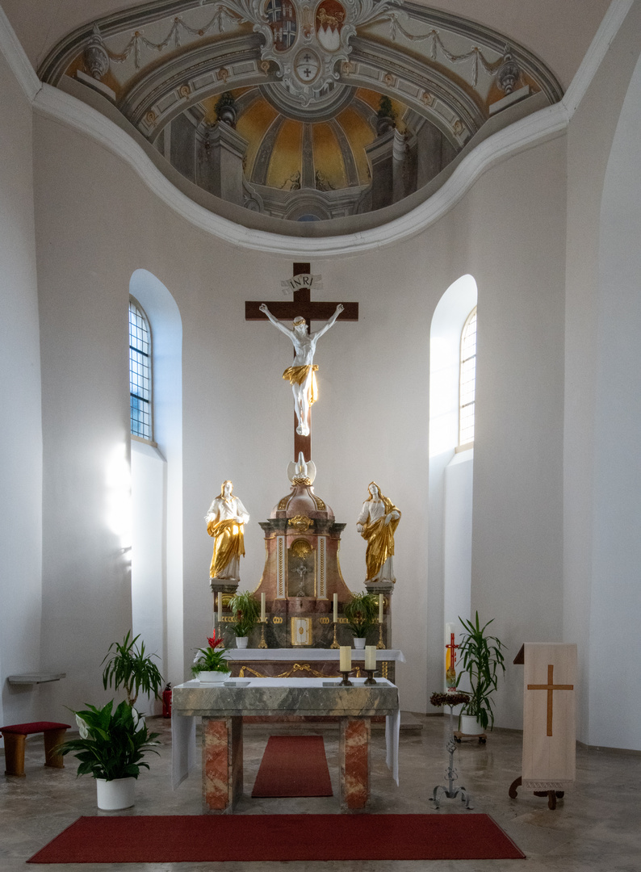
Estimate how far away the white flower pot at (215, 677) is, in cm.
659.8
